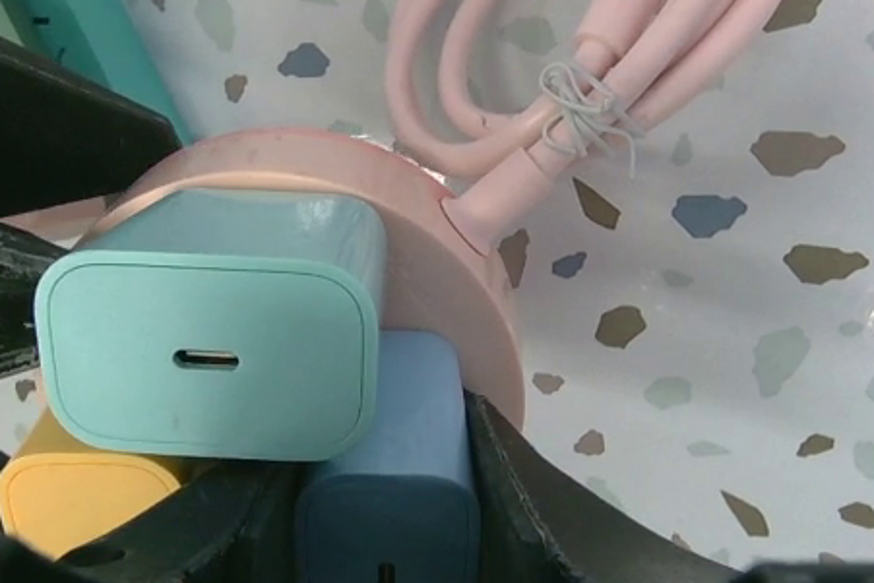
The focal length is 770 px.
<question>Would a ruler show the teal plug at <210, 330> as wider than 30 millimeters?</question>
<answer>yes</answer>
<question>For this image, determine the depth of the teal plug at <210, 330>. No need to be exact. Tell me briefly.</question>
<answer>I'd say 94 millimeters.</answer>
